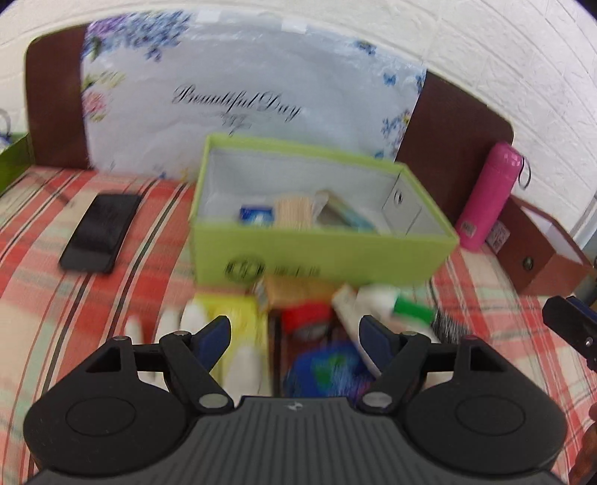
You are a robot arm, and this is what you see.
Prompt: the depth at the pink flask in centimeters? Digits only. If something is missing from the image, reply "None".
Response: 36.5

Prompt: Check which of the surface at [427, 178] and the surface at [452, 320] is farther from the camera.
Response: surface at [427, 178]

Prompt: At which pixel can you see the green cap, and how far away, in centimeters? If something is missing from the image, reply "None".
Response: [413, 309], 23.8 centimetres

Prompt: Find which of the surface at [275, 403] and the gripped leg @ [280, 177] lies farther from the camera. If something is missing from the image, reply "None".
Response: None

